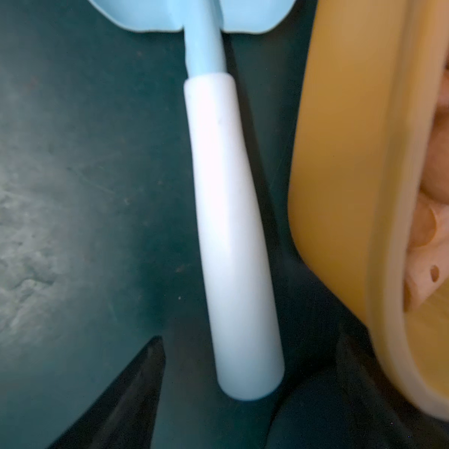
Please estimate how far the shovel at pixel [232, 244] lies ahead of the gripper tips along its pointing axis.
1.0 centimeters

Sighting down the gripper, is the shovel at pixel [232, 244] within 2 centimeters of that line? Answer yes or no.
no

